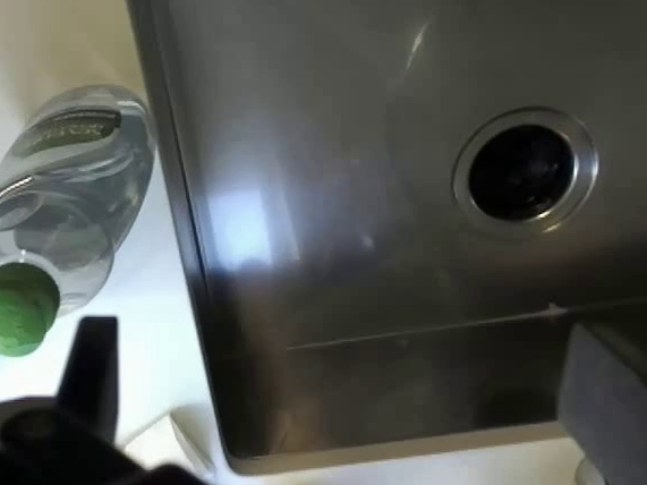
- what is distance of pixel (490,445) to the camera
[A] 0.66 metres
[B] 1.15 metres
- [A] 0.66 metres
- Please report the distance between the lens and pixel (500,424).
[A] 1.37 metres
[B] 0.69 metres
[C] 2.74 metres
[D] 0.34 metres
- [B] 0.69 metres
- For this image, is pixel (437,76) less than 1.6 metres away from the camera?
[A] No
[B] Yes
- [B] Yes
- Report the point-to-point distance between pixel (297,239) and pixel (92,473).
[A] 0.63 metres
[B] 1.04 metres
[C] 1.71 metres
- [A] 0.63 metres
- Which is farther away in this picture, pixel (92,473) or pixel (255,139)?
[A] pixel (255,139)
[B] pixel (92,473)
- [A] pixel (255,139)
